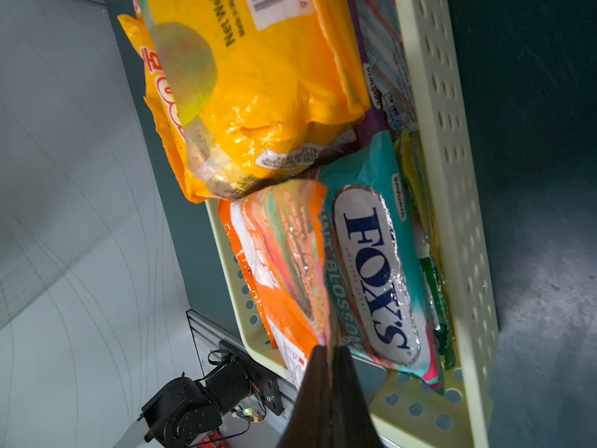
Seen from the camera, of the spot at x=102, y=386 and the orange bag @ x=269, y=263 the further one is the spot at x=102, y=386.
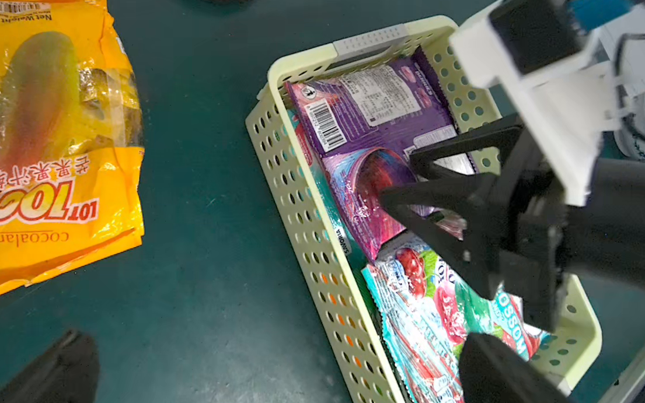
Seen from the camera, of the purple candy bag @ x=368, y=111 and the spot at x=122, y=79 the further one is the purple candy bag @ x=368, y=111.
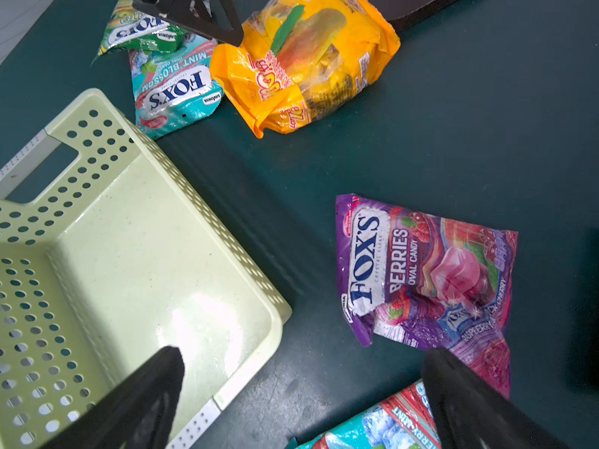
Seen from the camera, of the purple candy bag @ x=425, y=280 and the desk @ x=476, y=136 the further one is the desk.
